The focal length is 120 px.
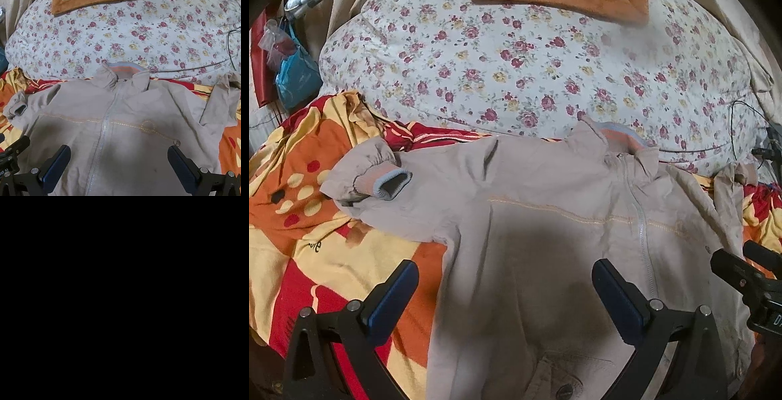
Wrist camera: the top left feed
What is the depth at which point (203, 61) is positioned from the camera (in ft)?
1.005

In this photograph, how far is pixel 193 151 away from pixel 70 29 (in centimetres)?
54.5

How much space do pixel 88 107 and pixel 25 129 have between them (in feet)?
0.589

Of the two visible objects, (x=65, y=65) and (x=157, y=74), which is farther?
(x=65, y=65)

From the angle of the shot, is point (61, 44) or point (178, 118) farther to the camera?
point (61, 44)

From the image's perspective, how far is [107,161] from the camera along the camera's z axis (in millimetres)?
169

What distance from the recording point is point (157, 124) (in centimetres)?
22.0

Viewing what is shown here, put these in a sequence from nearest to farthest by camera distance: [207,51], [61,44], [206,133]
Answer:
[206,133]
[207,51]
[61,44]

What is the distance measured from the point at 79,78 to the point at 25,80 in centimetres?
33.8

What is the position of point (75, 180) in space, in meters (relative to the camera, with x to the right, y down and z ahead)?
(-0.072, 0.130, 0.140)

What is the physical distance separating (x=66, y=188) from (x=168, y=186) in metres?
0.158

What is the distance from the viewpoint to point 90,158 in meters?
0.173

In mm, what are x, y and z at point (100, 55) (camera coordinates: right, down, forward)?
(-67, -148, 373)

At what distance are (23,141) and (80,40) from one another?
1.255 ft

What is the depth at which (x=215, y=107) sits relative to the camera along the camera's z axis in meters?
0.214

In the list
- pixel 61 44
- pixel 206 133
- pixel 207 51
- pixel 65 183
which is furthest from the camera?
pixel 61 44

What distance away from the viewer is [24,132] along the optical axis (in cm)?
20.2

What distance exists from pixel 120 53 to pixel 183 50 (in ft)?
0.695

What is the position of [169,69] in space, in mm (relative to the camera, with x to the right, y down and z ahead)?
(156, -95, 341)

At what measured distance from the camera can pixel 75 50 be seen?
0.388 m

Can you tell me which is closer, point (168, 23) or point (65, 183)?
point (65, 183)

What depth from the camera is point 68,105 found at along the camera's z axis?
284 mm

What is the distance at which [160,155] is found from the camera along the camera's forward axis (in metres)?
0.169
